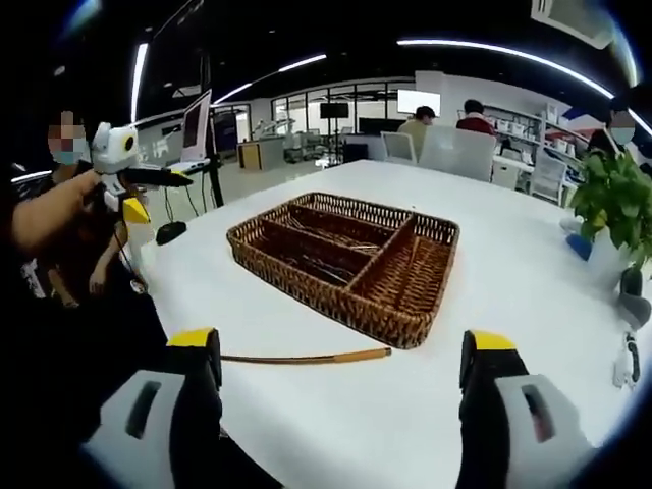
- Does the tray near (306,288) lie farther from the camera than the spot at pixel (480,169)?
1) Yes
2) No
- 2
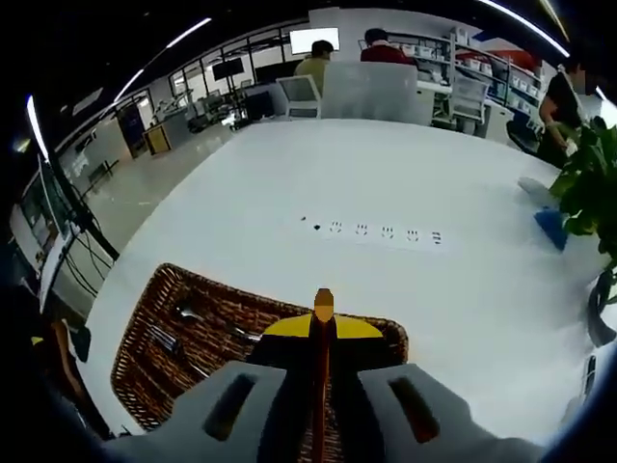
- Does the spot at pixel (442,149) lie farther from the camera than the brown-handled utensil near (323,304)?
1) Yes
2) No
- 1
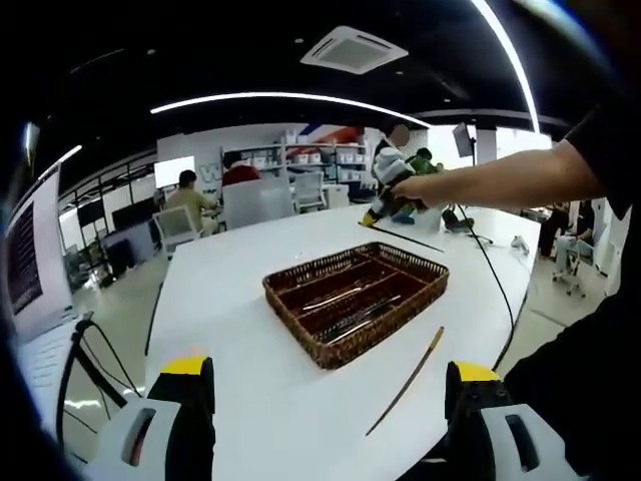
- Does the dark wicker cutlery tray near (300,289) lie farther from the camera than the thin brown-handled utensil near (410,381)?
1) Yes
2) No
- 1
